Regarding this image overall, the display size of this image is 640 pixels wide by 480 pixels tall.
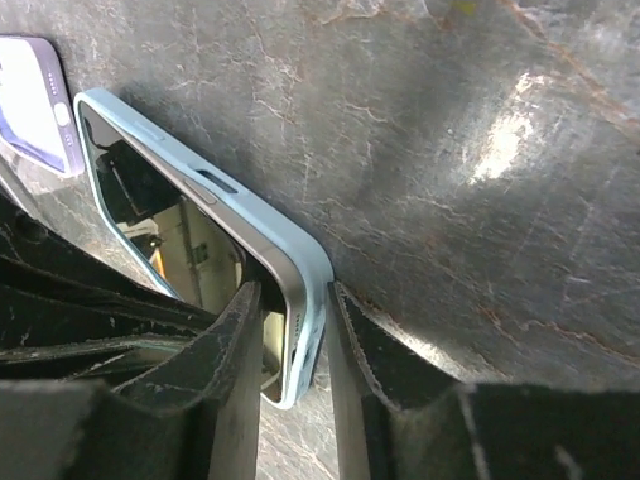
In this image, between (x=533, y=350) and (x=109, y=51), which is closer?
(x=533, y=350)

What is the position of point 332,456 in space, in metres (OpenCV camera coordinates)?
(0.005, 0.083, 0.191)

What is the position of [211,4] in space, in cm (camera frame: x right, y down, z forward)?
(-3.3, -7.2, 14.7)

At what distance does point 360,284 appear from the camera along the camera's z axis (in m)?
0.14

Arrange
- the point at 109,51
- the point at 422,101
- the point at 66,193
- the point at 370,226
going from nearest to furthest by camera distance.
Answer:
1. the point at 422,101
2. the point at 370,226
3. the point at 109,51
4. the point at 66,193

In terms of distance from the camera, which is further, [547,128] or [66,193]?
[66,193]

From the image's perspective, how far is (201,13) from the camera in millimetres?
152

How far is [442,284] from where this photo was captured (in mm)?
122

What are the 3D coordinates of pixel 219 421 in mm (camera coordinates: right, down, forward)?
(-14, 26, 70)

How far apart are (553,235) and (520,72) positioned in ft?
0.10

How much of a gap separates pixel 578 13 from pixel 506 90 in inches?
0.68

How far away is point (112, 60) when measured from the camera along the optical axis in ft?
0.68

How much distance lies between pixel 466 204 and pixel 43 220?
15.20 inches

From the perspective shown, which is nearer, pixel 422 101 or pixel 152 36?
pixel 422 101

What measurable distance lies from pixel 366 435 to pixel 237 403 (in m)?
0.03

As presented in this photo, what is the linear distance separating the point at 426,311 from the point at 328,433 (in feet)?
0.27

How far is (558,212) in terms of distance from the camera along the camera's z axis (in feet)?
0.31

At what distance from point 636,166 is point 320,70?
2.94 inches

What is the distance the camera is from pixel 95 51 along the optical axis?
216 millimetres

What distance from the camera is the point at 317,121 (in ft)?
0.43

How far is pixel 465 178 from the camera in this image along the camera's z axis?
107 millimetres

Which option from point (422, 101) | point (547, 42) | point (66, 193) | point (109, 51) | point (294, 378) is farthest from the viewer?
point (66, 193)

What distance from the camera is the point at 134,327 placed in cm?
14.5
